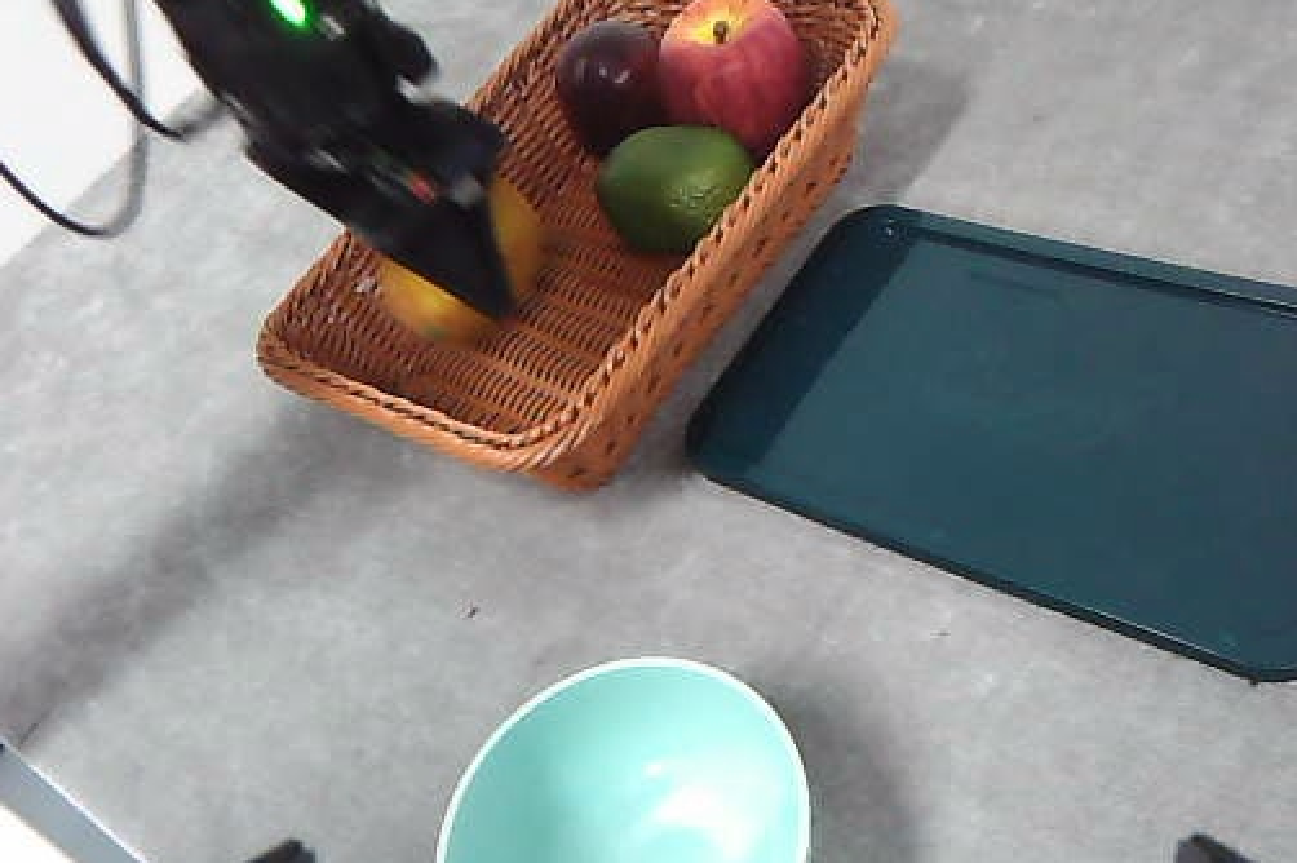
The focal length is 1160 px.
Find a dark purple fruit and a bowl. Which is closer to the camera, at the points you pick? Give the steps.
Dark purple fruit: at (608, 86), depth ≈ 55.3 cm
Bowl: at (623, 846), depth ≈ 41.1 cm
Compare the depths: 41.1 < 55.3
Closer to the camera: bowl
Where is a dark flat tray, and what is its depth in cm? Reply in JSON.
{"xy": [1089, 430], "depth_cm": 44.8}
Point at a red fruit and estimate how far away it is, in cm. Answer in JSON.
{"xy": [729, 63], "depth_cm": 51.7}
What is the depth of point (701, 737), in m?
0.405
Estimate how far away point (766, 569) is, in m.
0.460
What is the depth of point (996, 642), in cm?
41.6
